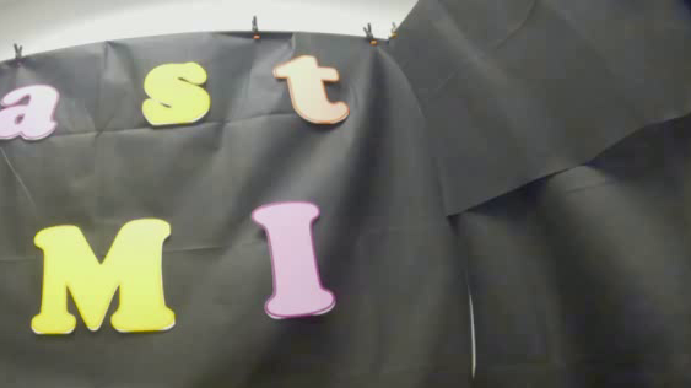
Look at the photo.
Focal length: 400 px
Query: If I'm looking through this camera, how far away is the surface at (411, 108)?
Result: Its depth is about 117.1 cm.
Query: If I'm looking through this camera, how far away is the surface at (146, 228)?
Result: Its depth is about 82.7 cm.
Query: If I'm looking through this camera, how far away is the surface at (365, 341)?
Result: Its depth is about 88.4 cm.
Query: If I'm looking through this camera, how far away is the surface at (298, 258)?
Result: Its depth is about 91.3 cm.
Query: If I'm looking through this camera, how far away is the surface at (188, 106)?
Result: Its depth is about 99.1 cm.
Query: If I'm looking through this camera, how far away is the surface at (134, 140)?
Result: Its depth is about 90.1 cm.
